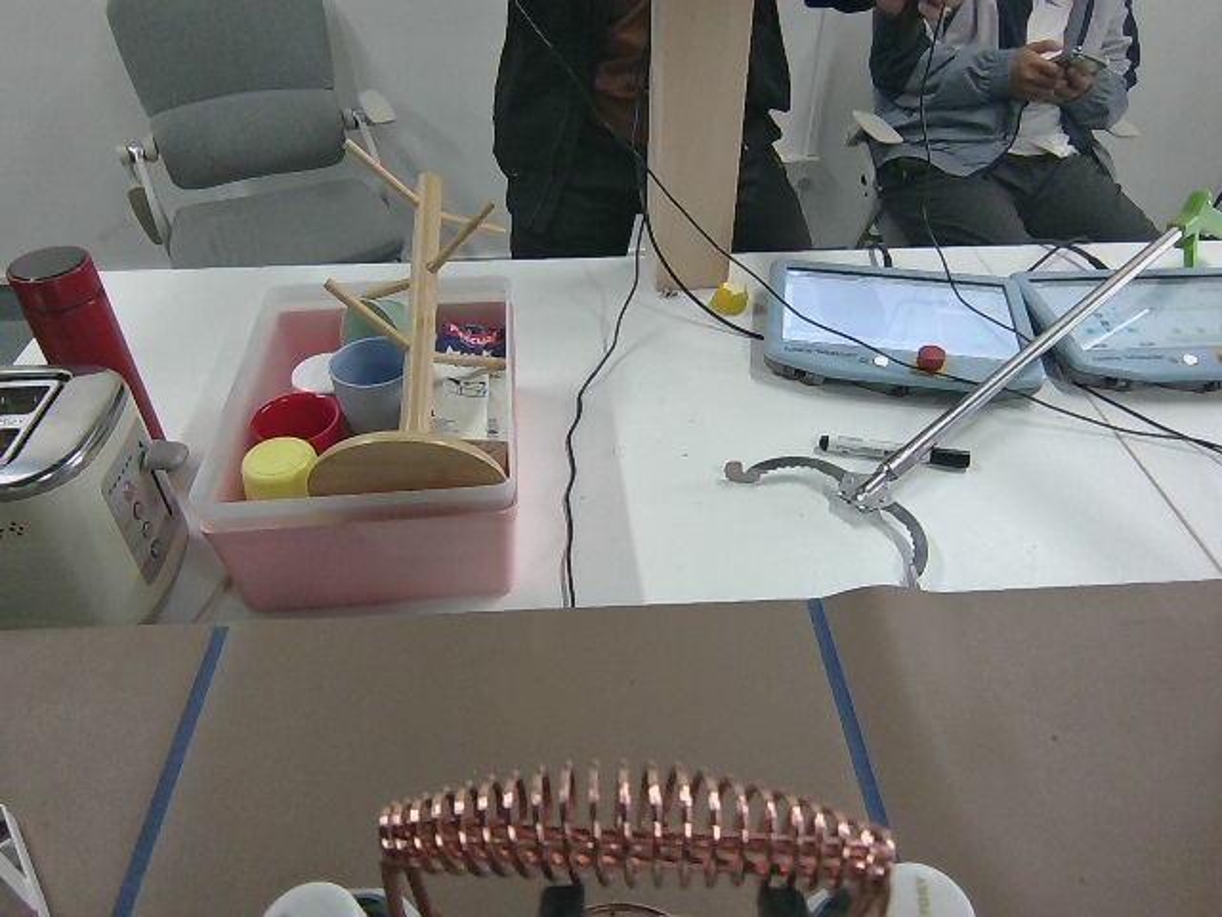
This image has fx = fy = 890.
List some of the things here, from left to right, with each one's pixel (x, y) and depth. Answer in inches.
1. red thermos bottle: [60, 291], 27.8 in
2. silver toaster: [92, 530], 24.5 in
3. gray office chair: [237, 96], 79.6 in
4. yellow cup: [273, 469], 27.2 in
5. red cup: [312, 417], 31.0 in
6. blue cup: [367, 375], 31.2 in
7. pink plastic bin: [415, 545], 27.0 in
8. gray office chair: [867, 130], 75.5 in
9. blue tablet device: [896, 331], 39.5 in
10. black marker: [957, 459], 34.1 in
11. blue tablet device: [1163, 327], 39.9 in

